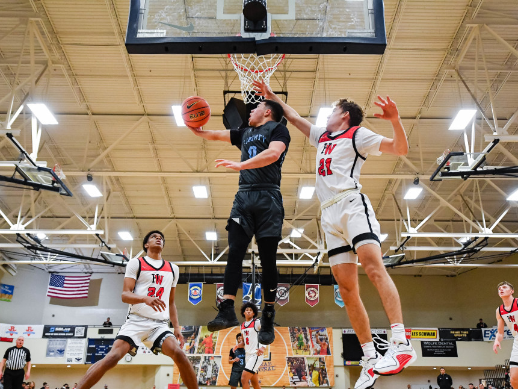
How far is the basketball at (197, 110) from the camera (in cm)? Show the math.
Endpoints: (195, 96), (195, 127)
Real span ~ 30.2 cm
Span in pixels = 127 - 96 = 31 px
Focal length ~ 460 px
Distance = focal length * real span / span in pixels = 460 * 30.2 / 31 = 448.1 cm
